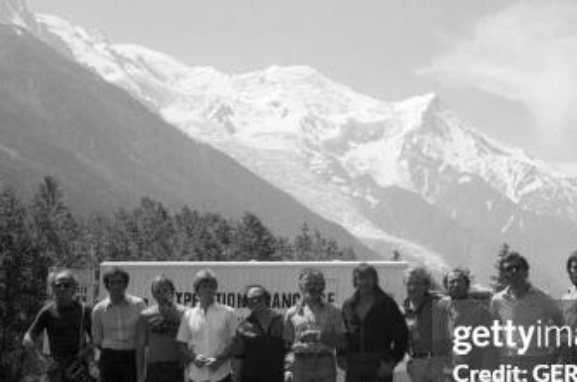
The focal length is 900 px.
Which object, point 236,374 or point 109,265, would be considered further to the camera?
point 109,265

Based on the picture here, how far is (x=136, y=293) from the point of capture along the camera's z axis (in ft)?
49.7

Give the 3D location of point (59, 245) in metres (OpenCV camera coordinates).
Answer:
(-12.10, 2.90, 48.15)

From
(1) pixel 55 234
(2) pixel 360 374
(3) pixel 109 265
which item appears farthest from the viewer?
(1) pixel 55 234

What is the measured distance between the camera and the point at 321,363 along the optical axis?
25.3 ft

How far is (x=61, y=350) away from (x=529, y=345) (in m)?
4.18

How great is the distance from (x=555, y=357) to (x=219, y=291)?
8120 mm

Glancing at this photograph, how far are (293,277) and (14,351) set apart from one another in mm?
29008

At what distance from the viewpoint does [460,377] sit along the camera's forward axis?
7055 mm

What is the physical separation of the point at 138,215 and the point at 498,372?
74.3m

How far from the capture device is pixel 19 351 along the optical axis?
38775mm

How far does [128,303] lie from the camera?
8.25 meters

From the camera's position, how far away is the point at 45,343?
27.6 feet

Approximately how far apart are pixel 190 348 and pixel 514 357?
9.35 ft

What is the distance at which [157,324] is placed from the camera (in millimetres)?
8075

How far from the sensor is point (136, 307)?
8265 millimetres

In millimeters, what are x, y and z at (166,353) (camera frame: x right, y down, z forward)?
(-1099, 1467, 8089)

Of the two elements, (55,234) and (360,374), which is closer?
(360,374)

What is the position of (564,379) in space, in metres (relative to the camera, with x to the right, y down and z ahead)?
(2.11, 1.45, 6.73)

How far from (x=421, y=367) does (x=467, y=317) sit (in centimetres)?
64

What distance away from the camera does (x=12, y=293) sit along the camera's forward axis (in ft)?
135

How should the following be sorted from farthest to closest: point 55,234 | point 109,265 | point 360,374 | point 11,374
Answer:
point 55,234 → point 11,374 → point 109,265 → point 360,374

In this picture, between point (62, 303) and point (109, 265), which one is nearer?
point (62, 303)
